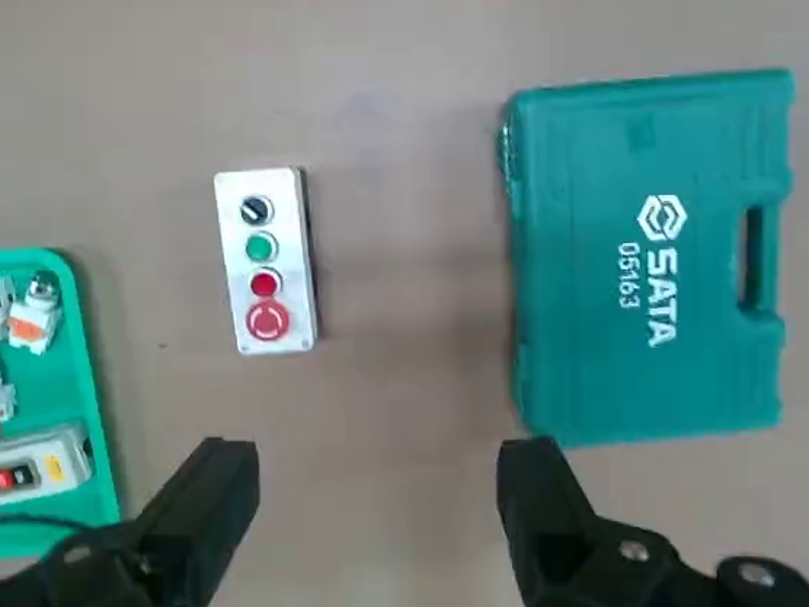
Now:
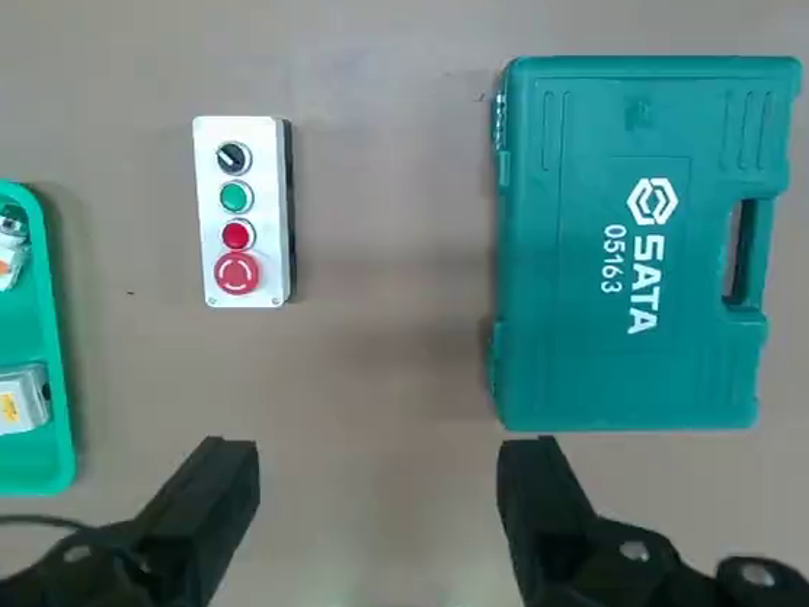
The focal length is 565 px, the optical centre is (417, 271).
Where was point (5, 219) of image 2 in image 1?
[37, 284]
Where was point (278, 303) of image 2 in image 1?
[308, 345]
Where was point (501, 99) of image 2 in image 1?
[507, 131]
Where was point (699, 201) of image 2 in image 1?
[706, 213]
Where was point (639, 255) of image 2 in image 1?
[653, 269]
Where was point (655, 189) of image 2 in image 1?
[664, 206]
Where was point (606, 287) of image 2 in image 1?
[624, 303]
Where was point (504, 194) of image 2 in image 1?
[517, 222]
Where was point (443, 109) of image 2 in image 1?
[450, 144]
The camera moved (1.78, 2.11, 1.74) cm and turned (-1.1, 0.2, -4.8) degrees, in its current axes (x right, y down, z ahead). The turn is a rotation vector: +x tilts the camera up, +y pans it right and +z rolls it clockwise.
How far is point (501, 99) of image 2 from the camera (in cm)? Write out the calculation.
Match in image 1: (507, 131)
Lens distortion: small
Without the rotation = (507, 131) rotated by (1.1, -0.2, 4.8) degrees = (517, 128)
Disparity in y = 128 - 99 = 29 px
Pixels from centre = 128 - 271 = -143 px
Depth = (focal length * move down - pixels from centre * move ahead) / disparity = (565 * 2.11 - (-143) * 1.74) / 29 = (1192.15 - (-248.82)) / 29 = 1440.97 / 29 = 49.7 cm
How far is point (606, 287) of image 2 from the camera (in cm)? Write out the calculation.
Match in image 1: (624, 303)
Lens distortion: small
Without the rotation = (624, 303) rotated by (1.1, -0.2, 4.8) degrees = (619, 309)
Disparity in y = 309 - 287 = 22 px
Pixels from centre = 309 - 271 = 38 px
Depth = (focal length * move down - pixels from centre * move ahead) / disparity = (565 * 2.11 - 38 * 1.74) / 22 = (1192.15 - 66.12) / 22 = 1126.03 / 22 = 51.2 cm
